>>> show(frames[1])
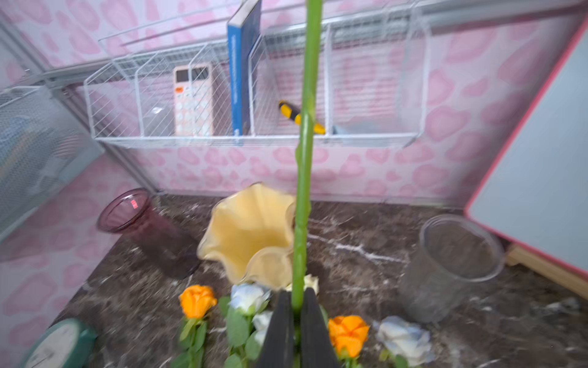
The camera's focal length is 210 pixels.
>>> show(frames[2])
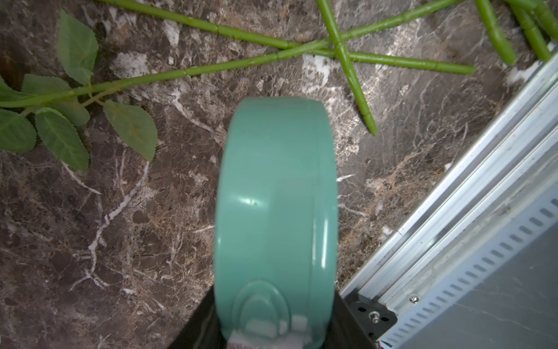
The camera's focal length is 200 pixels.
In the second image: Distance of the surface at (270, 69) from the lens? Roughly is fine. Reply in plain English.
The range from the camera to the surface at (270, 69) is 15 centimetres.
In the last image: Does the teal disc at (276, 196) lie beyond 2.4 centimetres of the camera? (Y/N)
Y
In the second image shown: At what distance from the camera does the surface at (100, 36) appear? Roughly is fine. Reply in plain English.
The scene depth at the surface at (100, 36) is 15 centimetres.
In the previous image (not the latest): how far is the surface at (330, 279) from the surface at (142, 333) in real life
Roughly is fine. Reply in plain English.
From the surface at (142, 333) to the surface at (330, 279) it is 43 centimetres.
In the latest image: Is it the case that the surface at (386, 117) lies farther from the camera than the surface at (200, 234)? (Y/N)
N
